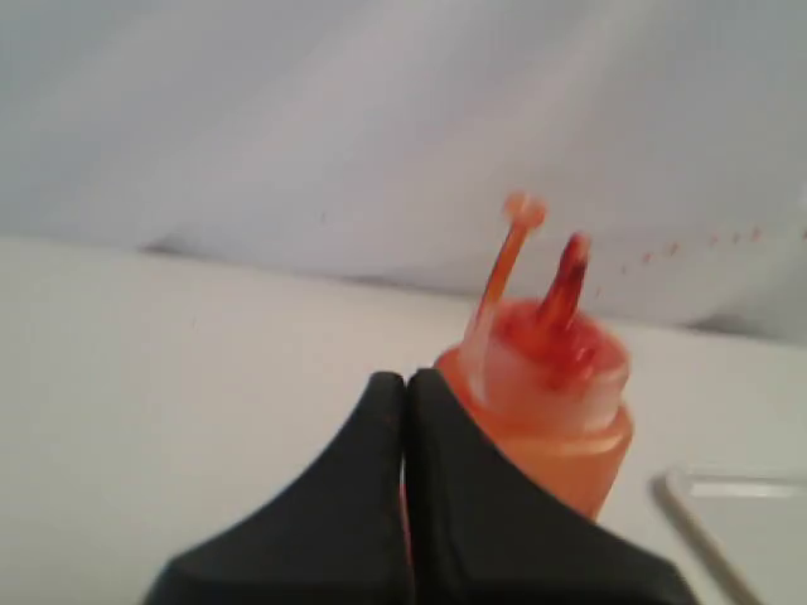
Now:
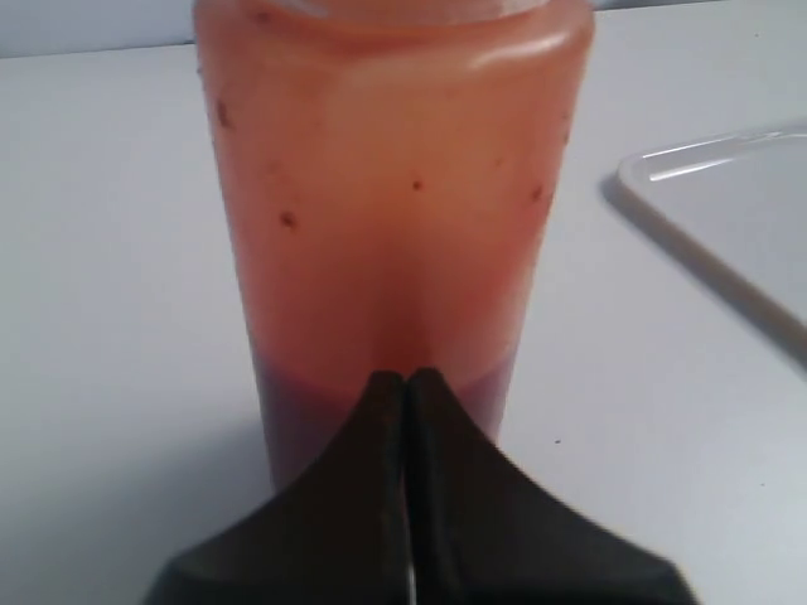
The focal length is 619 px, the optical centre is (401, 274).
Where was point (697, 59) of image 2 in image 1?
[757, 390]
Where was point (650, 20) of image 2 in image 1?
[721, 343]
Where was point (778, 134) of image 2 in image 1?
out of view
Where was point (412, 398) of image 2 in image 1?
on the gripper
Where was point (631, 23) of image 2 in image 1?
[704, 341]
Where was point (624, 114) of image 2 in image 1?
[683, 425]
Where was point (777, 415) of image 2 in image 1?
out of view
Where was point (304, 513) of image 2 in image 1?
on the gripper
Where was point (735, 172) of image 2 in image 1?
[768, 504]
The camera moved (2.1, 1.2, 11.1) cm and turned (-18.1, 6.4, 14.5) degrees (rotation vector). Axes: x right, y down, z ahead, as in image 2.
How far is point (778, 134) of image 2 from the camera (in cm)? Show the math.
In image 1: out of view, so can't triangulate
Estimated depth ≈ 39.9 cm
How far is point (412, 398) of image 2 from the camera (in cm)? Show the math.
In image 1: it moves with the camera, so can't triangulate
Estimated depth ≈ 11.1 cm
